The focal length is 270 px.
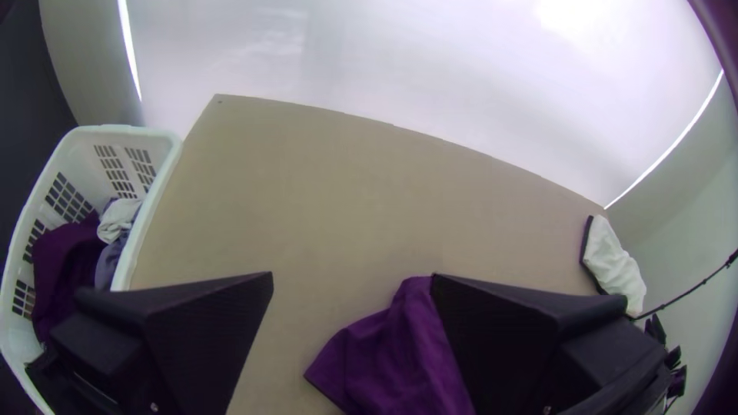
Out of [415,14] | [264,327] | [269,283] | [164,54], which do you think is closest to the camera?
[269,283]

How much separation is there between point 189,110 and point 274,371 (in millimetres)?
705

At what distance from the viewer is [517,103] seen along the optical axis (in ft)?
1.695

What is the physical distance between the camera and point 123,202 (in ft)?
1.524

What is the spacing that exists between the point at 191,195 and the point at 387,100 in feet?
1.514

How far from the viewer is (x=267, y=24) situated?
43.1cm

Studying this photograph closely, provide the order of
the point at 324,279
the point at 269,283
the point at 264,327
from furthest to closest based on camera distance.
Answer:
the point at 324,279 → the point at 264,327 → the point at 269,283

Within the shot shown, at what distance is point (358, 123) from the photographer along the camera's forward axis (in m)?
0.485

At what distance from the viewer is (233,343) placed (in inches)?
2.82

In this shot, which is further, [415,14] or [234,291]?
[415,14]

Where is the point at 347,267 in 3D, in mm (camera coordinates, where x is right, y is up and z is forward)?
(-4, -71, 338)

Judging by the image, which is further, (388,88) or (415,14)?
(388,88)

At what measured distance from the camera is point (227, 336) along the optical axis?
2.72 inches

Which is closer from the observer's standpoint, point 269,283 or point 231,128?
point 269,283

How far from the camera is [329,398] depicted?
249 mm

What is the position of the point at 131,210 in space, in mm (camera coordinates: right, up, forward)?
(-501, 4, 453)

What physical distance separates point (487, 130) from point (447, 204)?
1.074 ft

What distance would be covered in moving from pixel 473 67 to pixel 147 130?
2.182 ft

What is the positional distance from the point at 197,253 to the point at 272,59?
1.454ft

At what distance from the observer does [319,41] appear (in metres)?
0.464

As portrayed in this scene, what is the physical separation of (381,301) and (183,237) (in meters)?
0.276

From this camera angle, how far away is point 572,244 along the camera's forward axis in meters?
0.474

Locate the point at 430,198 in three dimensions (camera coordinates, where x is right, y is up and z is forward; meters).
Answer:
(0.133, 0.023, 0.428)
